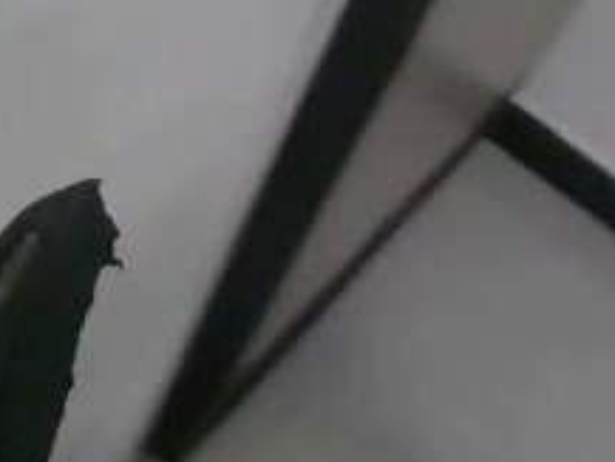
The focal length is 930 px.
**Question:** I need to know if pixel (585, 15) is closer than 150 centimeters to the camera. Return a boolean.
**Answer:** true

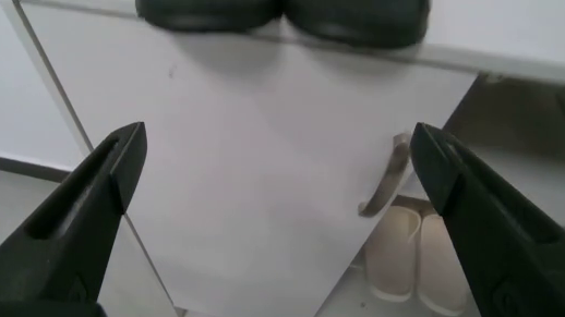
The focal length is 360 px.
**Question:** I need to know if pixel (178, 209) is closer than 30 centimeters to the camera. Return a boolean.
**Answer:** false

